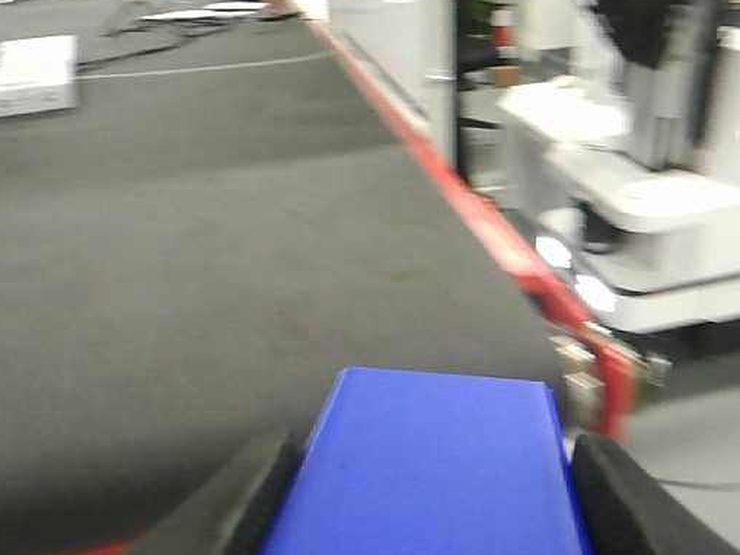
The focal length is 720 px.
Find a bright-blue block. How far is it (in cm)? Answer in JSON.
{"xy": [430, 519], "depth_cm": 9.5}
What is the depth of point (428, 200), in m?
0.851
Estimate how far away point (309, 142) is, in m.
1.084
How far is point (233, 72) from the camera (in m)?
1.570
